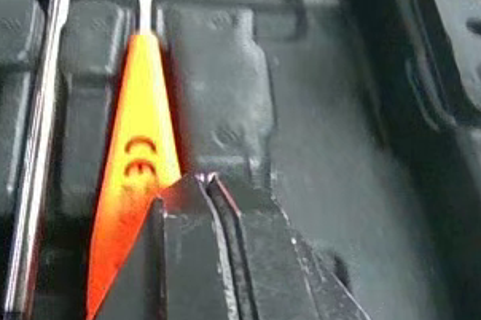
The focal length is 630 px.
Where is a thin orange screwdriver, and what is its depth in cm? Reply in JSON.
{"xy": [129, 155], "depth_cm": 11.3}
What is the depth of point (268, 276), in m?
0.07
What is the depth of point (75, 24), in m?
0.13
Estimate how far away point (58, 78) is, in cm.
12.5
